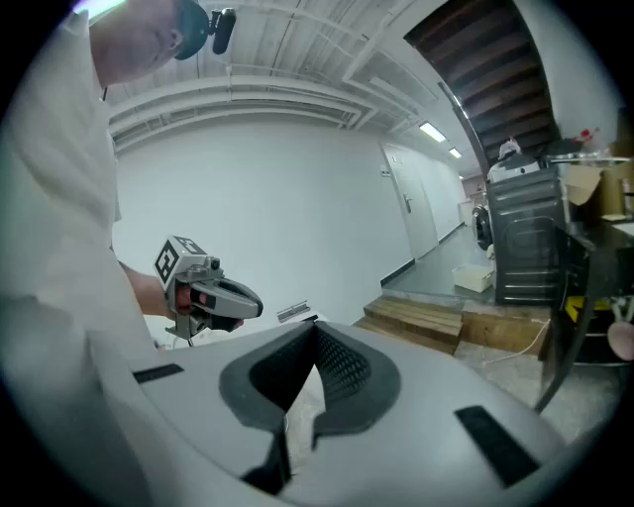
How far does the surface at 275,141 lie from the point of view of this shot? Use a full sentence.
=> From the viewpoint of this photo, the surface at 275,141 is 1.36 m away.
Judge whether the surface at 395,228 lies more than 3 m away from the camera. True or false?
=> false
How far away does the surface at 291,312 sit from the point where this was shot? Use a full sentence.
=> In this image, the depth of the surface at 291,312 is roughly 1.27 m.
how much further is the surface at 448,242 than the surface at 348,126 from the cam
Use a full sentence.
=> In this image, the surface at 448,242 is behind the surface at 348,126 by roughly 0.92 m.
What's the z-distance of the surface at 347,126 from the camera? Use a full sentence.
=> The surface at 347,126 lies at roughly 1.76 m from the camera.
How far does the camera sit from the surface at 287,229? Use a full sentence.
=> The picture puts the surface at 287,229 at a depth of 1.36 m.
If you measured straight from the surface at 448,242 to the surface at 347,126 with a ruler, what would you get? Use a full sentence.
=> The Euclidean distance from the surface at 448,242 to the surface at 347,126 measures 3.12 m.
